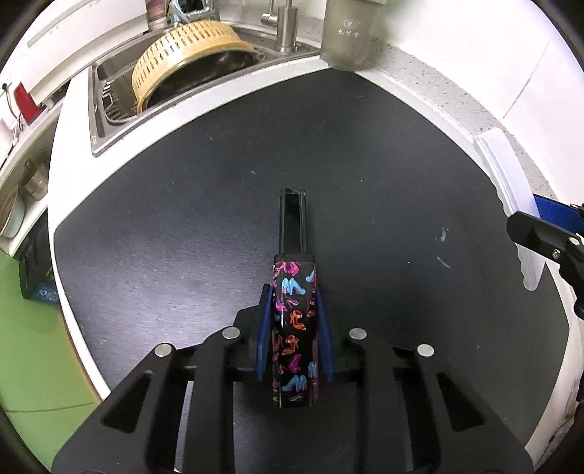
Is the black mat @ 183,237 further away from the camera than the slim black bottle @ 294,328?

Yep

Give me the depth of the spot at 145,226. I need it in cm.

14.8 cm

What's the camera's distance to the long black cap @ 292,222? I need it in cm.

13.5 cm

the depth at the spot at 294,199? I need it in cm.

14.2 cm

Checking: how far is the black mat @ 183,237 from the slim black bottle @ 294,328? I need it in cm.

10.0 cm

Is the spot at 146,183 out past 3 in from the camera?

Yep

